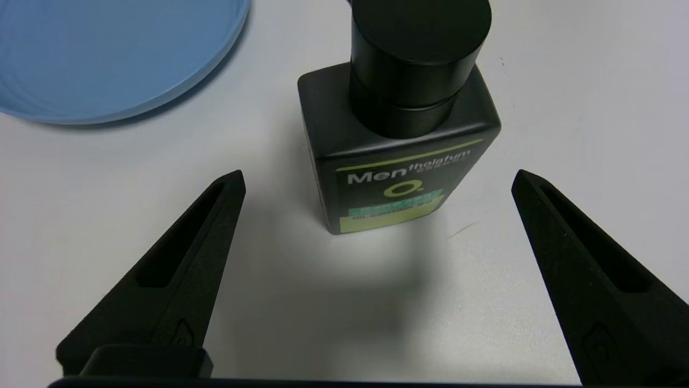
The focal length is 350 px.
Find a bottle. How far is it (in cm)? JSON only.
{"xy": [402, 122], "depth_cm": 9.7}
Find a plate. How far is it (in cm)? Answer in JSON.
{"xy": [101, 58], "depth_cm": 24.1}
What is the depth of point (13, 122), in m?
0.229
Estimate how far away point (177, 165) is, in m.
0.217
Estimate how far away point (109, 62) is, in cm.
23.9
